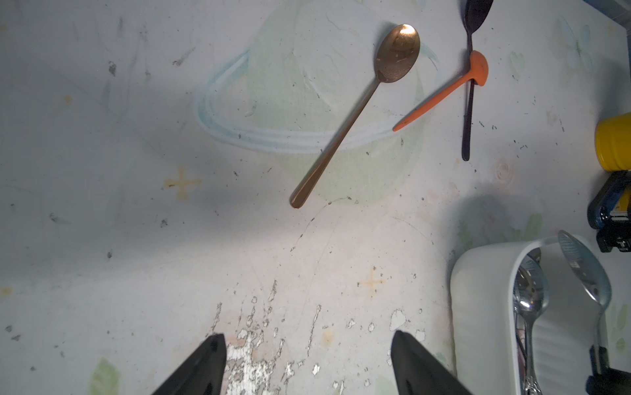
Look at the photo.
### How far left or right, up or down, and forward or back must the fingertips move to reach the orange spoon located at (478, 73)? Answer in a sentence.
Your fingertips get to the orange spoon located at (478, 73) if you move the hand 0.201m right, 0.101m up and 0.240m forward.

